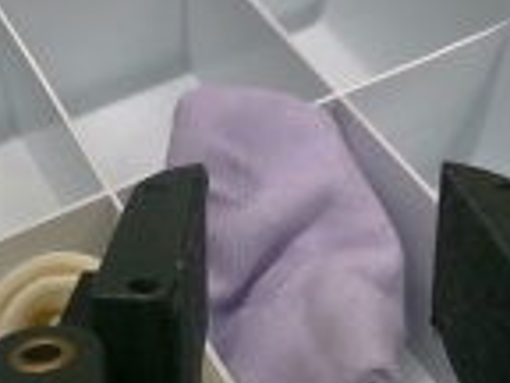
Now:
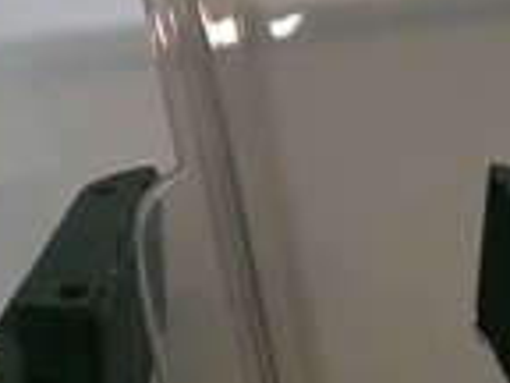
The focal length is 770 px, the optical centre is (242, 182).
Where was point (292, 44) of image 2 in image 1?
out of view
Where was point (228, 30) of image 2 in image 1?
out of view
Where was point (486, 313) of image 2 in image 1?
on the gripper
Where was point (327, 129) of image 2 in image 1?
out of view
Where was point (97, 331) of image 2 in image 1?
on the gripper
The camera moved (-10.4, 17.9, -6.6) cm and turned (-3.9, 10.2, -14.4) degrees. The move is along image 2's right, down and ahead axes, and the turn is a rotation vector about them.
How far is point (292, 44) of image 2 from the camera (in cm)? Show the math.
In image 1: out of view, so can't triangulate
Depth ≈ 17.2 cm
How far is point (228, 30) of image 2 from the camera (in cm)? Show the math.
In image 1: out of view, so can't triangulate
Depth ≈ 16.6 cm
